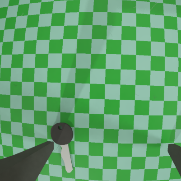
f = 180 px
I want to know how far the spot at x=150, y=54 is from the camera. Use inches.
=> It's roughly 6.0 inches from the lens.
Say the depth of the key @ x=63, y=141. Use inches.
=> About 6.3 inches.
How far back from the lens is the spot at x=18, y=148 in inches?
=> Somewhere near 6.7 inches.
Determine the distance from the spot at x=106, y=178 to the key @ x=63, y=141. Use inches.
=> I'd say 2.1 inches.
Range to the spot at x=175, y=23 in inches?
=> The camera is 5.8 inches from the spot at x=175, y=23.
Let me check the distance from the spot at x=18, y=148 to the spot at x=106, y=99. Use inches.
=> Around 4.0 inches.
